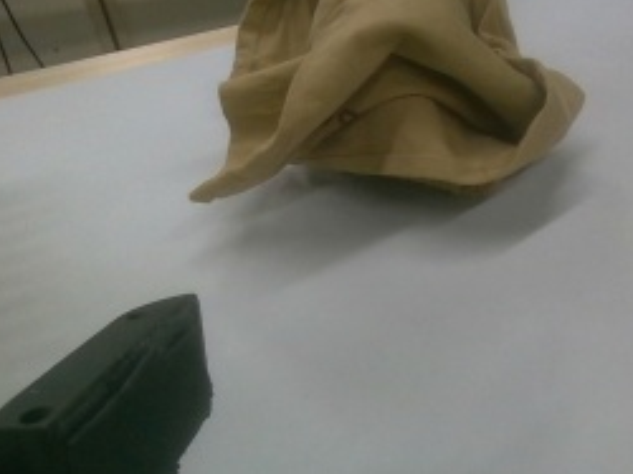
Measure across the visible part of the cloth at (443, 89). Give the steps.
Physical size ≈ 15.9 cm
Edge pixels: (219, 89), (581, 89)
Size in the image = 581 - 219 = 362 px
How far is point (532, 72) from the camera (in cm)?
22.5
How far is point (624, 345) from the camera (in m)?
0.19
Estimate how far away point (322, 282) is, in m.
0.21
